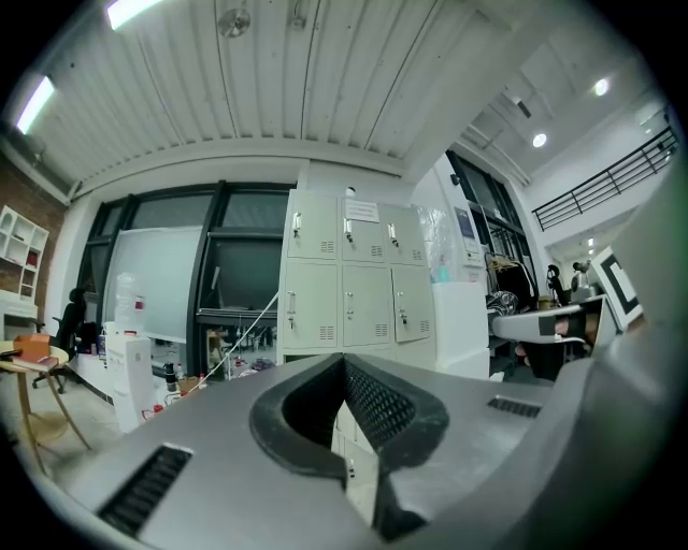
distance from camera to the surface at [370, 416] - 0.07 m
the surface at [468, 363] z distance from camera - 0.82 m
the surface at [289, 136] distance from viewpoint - 1.44 m
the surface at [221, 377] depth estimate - 1.30 m
